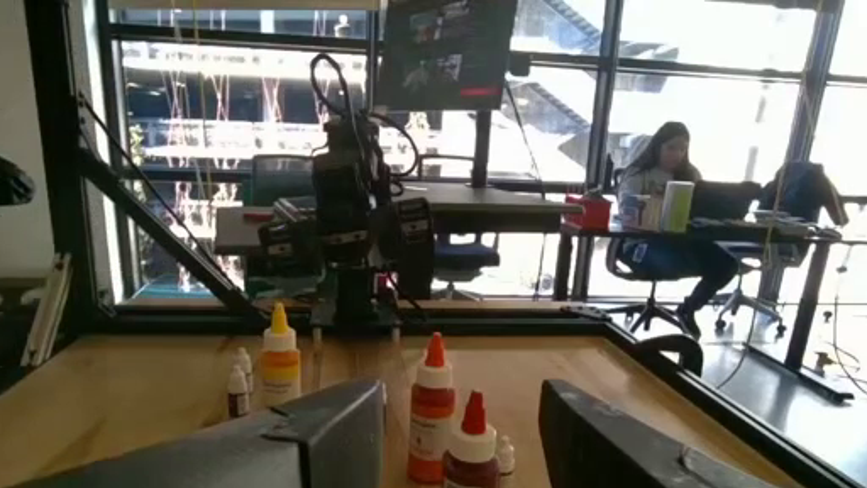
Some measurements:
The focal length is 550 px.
In this wrist-cam shot, is the tall yellow bottle near (280,358) on the left or the right side of the fingers? Left
does the gripper need to shift right to line up with the red-capped bottle near (471,473)
Return a boolean. True
Would the hand remain short of the red-capped bottle near (471,473) following a 300 millimeters forward move along its axis? Return a boolean. False
